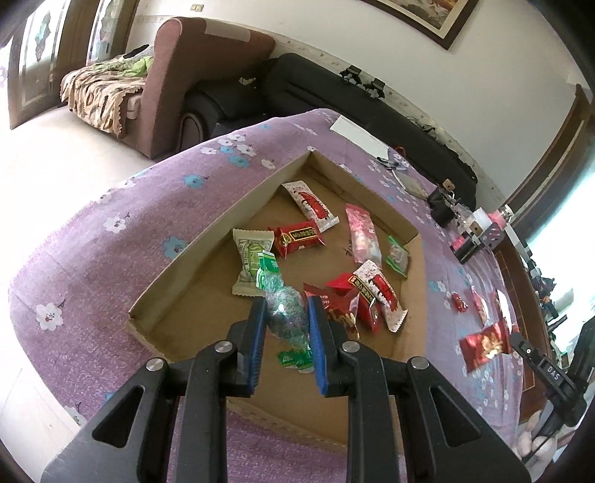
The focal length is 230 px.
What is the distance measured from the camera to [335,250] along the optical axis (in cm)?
24.3

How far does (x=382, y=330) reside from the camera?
20.4cm

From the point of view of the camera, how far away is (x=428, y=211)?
1.648 ft

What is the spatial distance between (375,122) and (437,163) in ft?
1.765

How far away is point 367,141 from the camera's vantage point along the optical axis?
59.3 cm

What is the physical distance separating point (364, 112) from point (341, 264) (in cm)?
147.3

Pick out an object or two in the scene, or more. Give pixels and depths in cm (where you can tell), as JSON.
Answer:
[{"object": "green twist-wrapped candy", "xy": [286, 320], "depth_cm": 11.1}, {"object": "shallow cardboard tray", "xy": [238, 201]}, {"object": "sofa", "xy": [186, 93], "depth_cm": 101.2}]

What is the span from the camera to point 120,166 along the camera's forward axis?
1.054m

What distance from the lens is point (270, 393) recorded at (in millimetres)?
130

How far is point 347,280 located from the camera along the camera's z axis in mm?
200

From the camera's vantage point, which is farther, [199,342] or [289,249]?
[289,249]

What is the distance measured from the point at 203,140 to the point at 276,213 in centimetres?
117.9

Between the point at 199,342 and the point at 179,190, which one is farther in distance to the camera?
the point at 179,190

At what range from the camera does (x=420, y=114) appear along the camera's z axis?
4.247ft

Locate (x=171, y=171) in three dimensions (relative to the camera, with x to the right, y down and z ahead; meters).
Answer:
(-0.119, -0.075, 0.209)

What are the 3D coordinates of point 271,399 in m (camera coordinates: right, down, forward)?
(-0.010, 0.104, 0.128)

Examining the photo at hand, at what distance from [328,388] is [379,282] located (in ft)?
0.572

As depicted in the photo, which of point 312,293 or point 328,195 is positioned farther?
point 328,195
